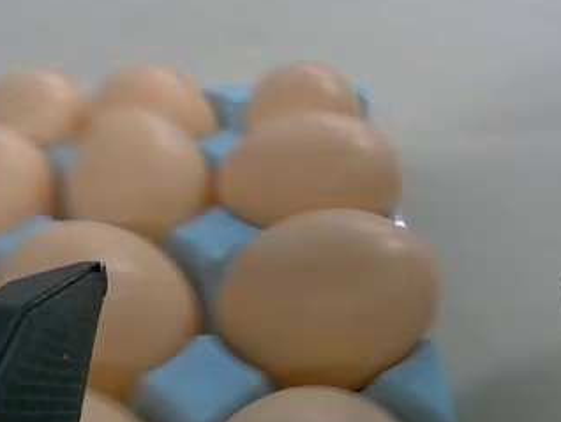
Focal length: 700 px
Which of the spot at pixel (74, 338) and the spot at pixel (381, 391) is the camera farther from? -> the spot at pixel (381, 391)
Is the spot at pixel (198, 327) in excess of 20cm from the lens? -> no
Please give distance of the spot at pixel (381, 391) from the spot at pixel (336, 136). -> 7.8cm
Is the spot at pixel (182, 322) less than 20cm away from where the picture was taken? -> yes
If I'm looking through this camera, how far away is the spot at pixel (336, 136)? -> 19.2cm
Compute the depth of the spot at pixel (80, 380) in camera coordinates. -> 9.2cm
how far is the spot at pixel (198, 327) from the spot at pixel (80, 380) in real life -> 7.2cm
